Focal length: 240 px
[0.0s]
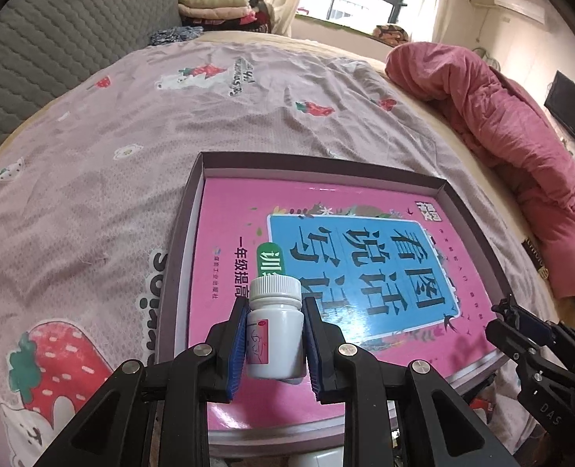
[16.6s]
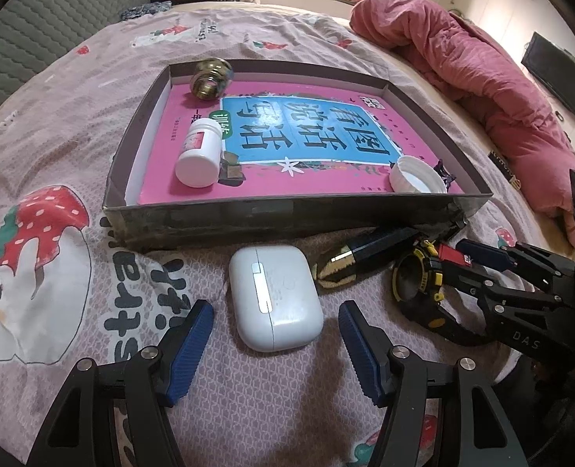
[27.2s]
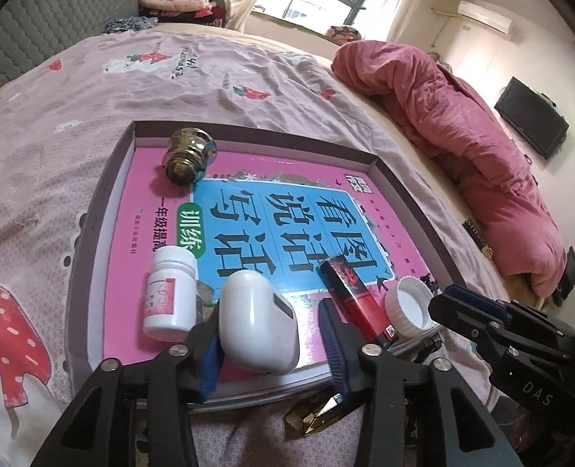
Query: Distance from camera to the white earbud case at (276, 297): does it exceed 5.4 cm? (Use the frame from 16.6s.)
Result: yes
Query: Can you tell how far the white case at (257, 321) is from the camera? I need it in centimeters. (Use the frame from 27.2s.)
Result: 8.6 cm
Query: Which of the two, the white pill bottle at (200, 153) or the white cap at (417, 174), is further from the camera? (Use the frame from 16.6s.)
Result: the white cap
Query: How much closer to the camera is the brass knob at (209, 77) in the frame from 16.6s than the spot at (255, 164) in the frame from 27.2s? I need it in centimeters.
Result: 5.1 cm
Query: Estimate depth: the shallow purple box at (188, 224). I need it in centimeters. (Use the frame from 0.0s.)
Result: 16.6 cm
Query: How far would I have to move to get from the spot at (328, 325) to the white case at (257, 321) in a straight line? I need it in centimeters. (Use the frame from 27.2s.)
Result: 3.1 cm
